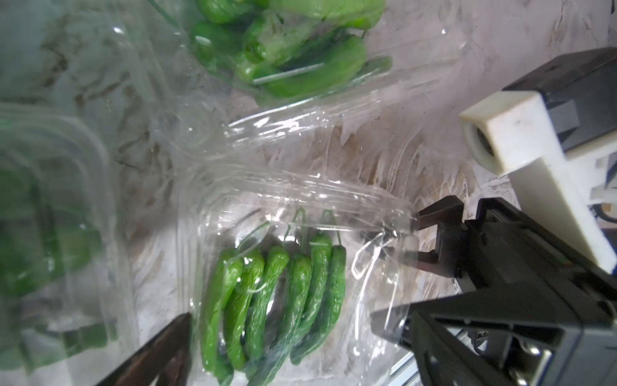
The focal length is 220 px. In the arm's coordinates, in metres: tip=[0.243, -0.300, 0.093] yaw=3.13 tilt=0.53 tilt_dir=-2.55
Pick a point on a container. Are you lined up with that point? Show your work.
Container: at (67, 317)
Going straight down, the gripper lands at: (272, 270)
Gap right in the image ~ -0.112 m
Gap up in the image ~ -0.017 m
Image right, in the arm's axes = (cos(yaw), sin(yaw)) = (cos(3.13), sin(3.13)) = (-1.000, 0.012)
Image up, in the arm's axes = (-sin(yaw), cos(yaw)) = (-0.012, -1.000)
Move = gap right * image right + gap up * image up = -0.112 * (-1.000, 0.012) + (-0.017) * (-0.012, -1.000) = (0.112, 0.016) m
Goal = tip + move = (0.243, -0.300) + (0.112, 0.016) = (0.355, -0.284) m
Length of the move = sqrt(0.112**2 + 0.016**2) = 0.113 m
Lined up (within 0.02 m)? 0.113 >= 0.02, so no
